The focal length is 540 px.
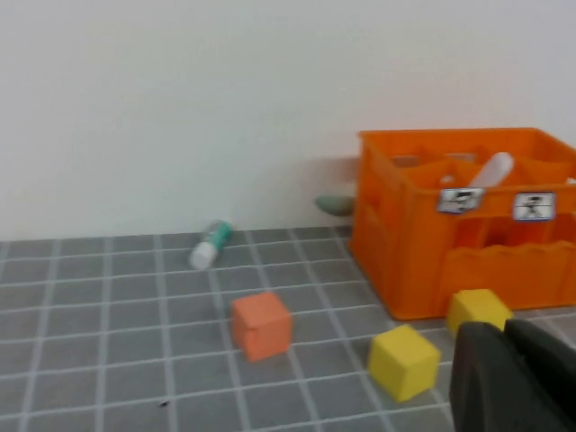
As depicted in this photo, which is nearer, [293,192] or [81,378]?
[81,378]

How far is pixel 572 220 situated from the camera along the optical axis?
0.480 metres

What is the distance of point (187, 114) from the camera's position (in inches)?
21.22

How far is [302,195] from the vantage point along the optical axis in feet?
1.999

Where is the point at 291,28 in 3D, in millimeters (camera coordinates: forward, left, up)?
(521, -6, 186)

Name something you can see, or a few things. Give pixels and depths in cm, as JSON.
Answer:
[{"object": "holder", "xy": [450, 244], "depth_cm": 44.8}]

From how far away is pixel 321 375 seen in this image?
1.376 ft

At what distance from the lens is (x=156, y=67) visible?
20.20 inches

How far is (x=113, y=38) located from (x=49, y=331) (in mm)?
263

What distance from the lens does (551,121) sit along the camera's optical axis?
627 mm

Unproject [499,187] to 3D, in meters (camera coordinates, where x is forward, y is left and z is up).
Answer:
(0.432, -0.169, 0.028)

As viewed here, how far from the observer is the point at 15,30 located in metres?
0.477

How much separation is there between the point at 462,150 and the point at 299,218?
190 millimetres

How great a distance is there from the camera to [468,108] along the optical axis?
597 mm

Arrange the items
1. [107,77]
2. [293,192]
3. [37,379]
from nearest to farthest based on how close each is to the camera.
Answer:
[37,379], [107,77], [293,192]

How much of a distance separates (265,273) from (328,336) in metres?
0.107

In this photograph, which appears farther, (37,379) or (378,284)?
(378,284)

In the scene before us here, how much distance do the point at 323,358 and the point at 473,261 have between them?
0.501ft
